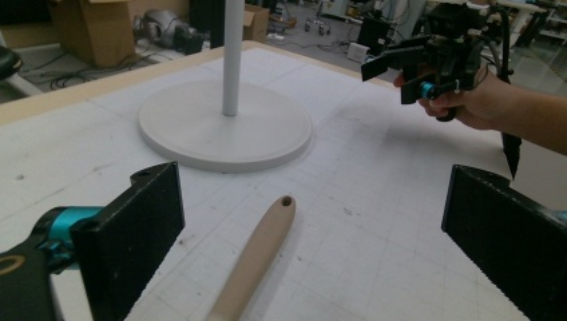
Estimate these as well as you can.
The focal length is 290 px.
nearer item, the surface at 199,83 vs the surface at 343,39	the surface at 199,83
camera range to the surface at 369,163	13 inches
camera-to-surface at 318,47 distance	120 inches
the surface at 130,31/the surface at 462,110 farther from lens	the surface at 130,31
depth to the surface at 360,117	17 inches
